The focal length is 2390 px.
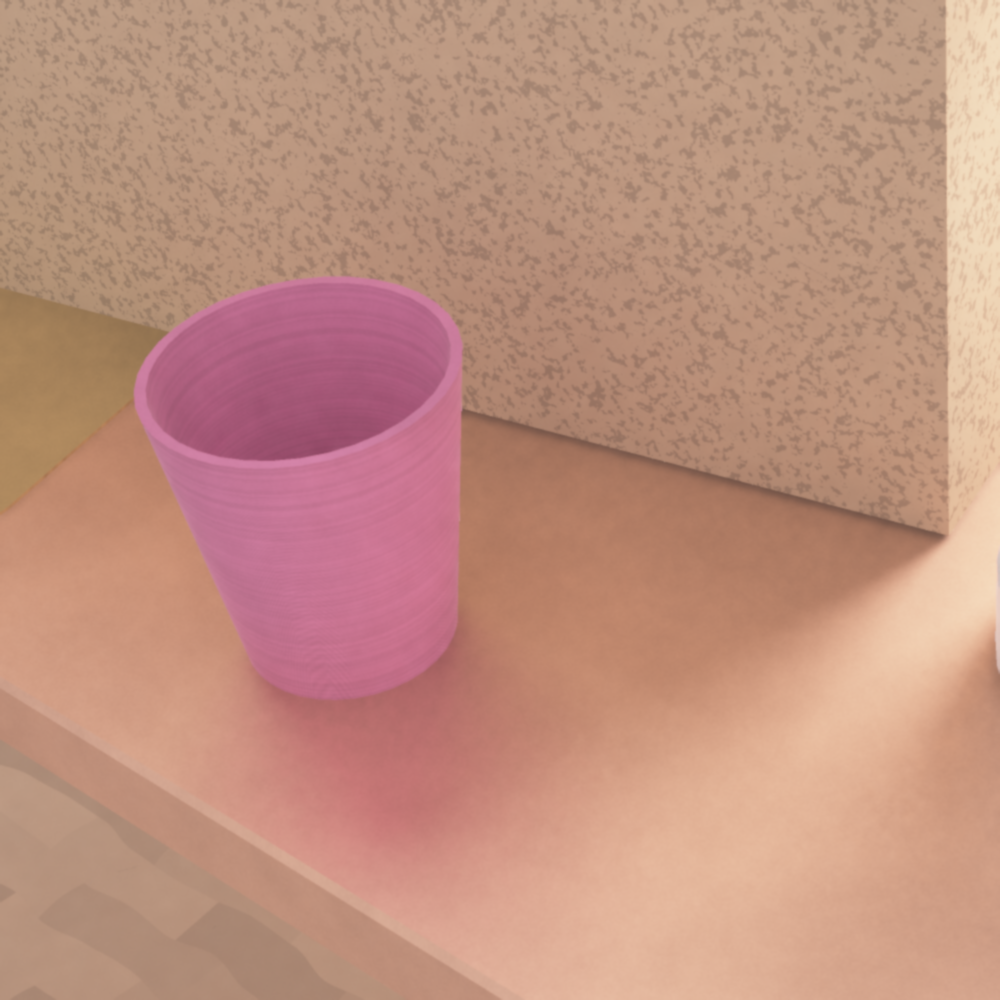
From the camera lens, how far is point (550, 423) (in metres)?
0.718

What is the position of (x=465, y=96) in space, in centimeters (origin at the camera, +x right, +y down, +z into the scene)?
(-0.9, -11.1, 65.9)

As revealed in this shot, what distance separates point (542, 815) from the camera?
1.952 ft

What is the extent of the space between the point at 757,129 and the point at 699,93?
18 millimetres

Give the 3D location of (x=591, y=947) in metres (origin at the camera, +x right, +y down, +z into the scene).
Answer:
(0.021, 0.105, 0.559)

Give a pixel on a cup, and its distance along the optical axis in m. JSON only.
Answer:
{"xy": [337, 524], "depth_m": 0.590}

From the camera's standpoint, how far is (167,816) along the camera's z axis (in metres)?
0.629

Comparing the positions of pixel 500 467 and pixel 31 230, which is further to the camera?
pixel 31 230

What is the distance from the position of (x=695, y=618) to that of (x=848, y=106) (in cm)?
14.4

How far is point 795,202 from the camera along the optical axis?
0.620 m

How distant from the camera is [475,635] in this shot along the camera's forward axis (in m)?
0.652

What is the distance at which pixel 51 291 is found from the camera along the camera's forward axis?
2.658 ft

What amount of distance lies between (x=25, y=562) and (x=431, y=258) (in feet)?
0.488

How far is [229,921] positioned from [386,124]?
900mm

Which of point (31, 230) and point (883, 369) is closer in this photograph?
point (883, 369)

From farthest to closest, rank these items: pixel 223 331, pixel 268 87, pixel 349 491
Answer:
pixel 268 87 → pixel 223 331 → pixel 349 491

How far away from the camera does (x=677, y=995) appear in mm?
545

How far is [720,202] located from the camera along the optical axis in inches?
24.93
